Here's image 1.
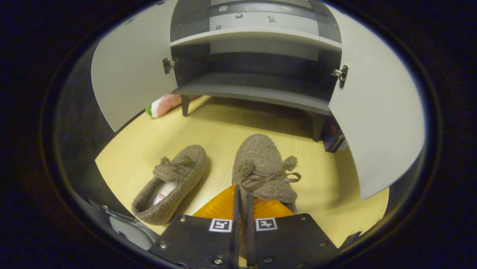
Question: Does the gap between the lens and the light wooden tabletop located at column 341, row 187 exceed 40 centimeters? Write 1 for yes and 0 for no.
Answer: 0

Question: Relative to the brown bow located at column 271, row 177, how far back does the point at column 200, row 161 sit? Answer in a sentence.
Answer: How much farther the point at column 200, row 161 is than the brown bow located at column 271, row 177 from the camera: 8.5 centimeters.

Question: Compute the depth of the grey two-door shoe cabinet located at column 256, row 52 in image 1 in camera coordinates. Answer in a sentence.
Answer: From the lens, the grey two-door shoe cabinet located at column 256, row 52 in image 1 is about 42.8 centimeters away.

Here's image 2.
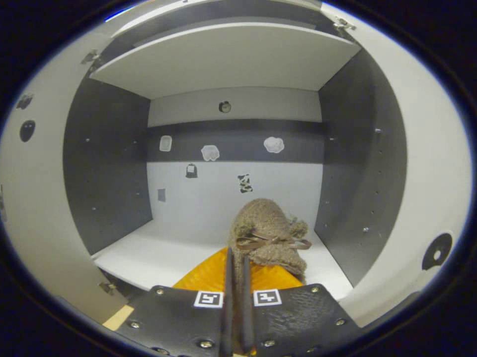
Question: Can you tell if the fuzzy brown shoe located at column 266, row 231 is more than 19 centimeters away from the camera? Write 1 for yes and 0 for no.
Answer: 0

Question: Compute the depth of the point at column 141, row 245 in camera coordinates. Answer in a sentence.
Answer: By my estimate, the point at column 141, row 245 is 28.6 centimeters from the camera.

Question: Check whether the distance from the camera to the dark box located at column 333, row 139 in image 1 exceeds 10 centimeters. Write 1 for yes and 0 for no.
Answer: 1

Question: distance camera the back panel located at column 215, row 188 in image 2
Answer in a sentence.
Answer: The camera's distance to the back panel located at column 215, row 188 in image 2 comes out to 40.6 centimeters.

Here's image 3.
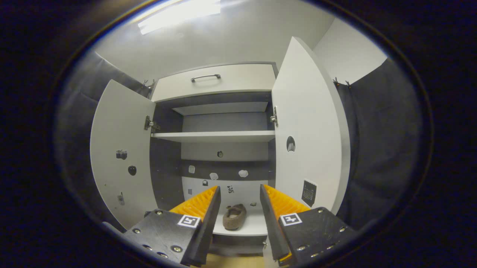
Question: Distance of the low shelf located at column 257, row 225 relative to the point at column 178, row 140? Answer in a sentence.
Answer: The segment joining the point at column 178, row 140 and the low shelf located at column 257, row 225 has a length of 56.6 centimeters.

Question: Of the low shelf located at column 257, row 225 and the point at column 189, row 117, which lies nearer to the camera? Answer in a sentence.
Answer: Between the low shelf located at column 257, row 225 and the point at column 189, row 117, the one closer to the camera is the low shelf located at column 257, row 225.

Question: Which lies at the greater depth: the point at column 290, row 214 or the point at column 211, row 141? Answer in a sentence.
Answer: Between the point at column 290, row 214 and the point at column 211, row 141, the object deeper in the scene is the point at column 211, row 141.

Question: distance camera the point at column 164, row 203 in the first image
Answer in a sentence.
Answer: The point at column 164, row 203 in the first image appears at a camera distance of 13.2 centimeters.

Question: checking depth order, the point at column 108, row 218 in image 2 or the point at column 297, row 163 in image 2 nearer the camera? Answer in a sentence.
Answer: Depth-wise, of the point at column 108, row 218 in image 2 and the point at column 297, row 163 in image 2, the nearer is the point at column 108, row 218 in image 2.

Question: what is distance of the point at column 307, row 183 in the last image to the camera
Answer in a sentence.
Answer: The point at column 307, row 183 in the last image appears at a camera distance of 14.0 centimeters.

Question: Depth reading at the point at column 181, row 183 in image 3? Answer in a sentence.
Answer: From where the picture was taken, the point at column 181, row 183 in image 3 is about 58.5 centimeters away.

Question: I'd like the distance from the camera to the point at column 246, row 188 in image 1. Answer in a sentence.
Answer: Along the camera's viewing axis, the point at column 246, row 188 in image 1 is 12.5 centimeters out.

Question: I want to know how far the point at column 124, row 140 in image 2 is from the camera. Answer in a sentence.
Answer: Along the camera's viewing axis, the point at column 124, row 140 in image 2 is 30.8 centimeters out.

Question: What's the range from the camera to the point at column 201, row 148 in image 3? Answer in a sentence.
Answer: The point at column 201, row 148 in image 3 lies at roughly 63.4 centimeters from the camera.

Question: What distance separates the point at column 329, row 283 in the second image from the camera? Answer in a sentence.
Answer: The depth at the point at column 329, row 283 in the second image is 17.6 centimeters.

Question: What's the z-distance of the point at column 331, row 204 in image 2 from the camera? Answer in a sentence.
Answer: Seen from the camera, the point at column 331, row 204 in image 2 lies at a depth of 31.5 centimeters.

